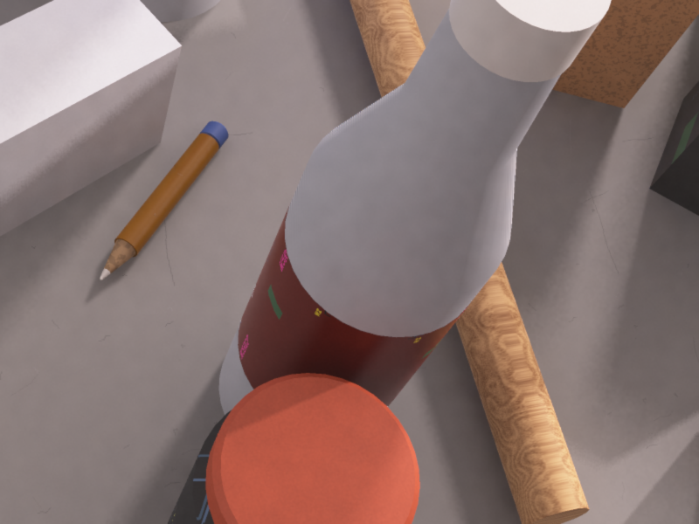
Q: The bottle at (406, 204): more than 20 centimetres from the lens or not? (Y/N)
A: Y
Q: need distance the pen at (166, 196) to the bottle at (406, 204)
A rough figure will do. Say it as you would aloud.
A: Eighteen centimetres
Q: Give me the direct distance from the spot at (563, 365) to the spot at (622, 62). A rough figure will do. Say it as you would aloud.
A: Fourteen centimetres
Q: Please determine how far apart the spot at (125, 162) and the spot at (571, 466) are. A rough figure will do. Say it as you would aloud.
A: Twenty-one centimetres
